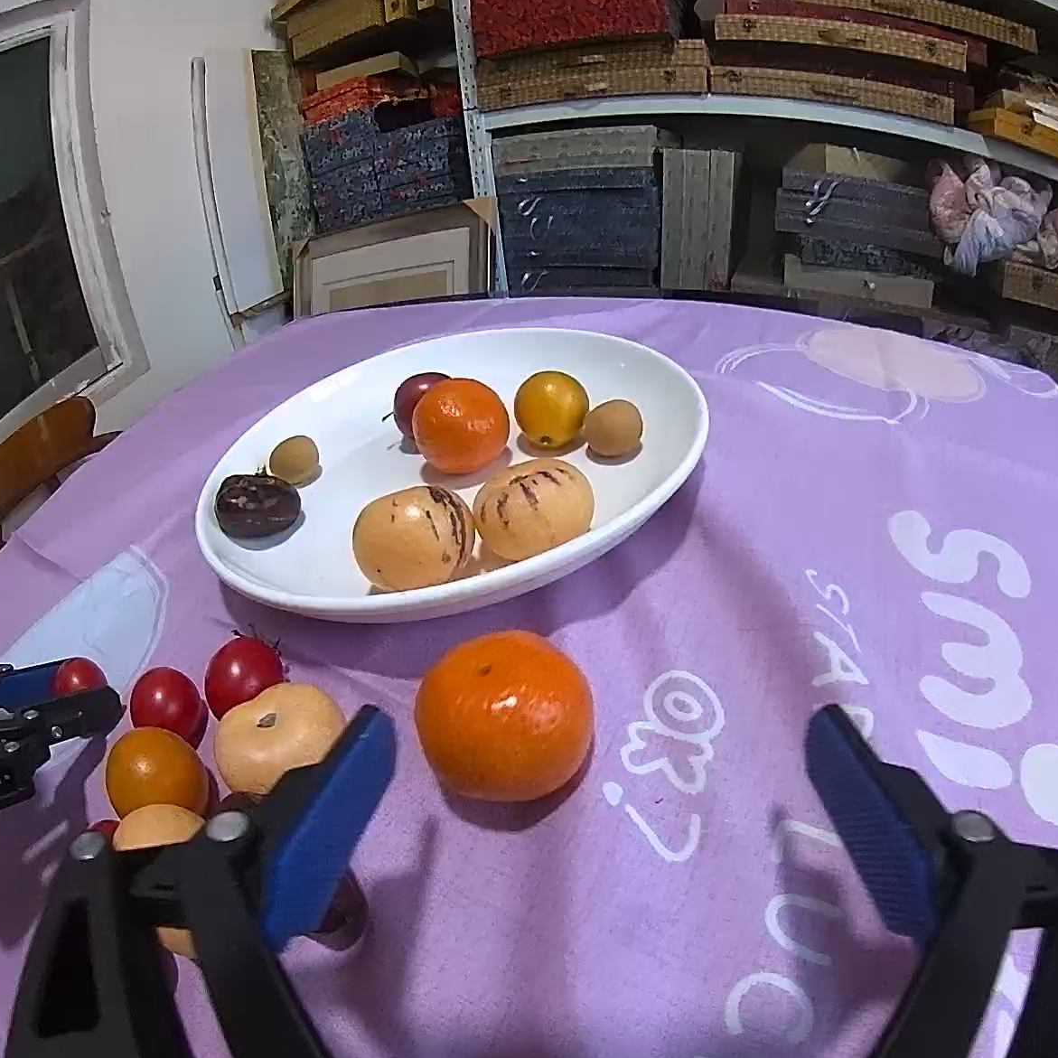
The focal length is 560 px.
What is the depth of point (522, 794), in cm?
13.1
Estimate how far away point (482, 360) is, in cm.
34.6
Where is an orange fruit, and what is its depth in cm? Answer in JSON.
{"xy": [504, 708], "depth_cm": 12.7}
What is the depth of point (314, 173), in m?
1.188
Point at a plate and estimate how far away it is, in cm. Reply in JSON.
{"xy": [308, 574], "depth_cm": 21.6}
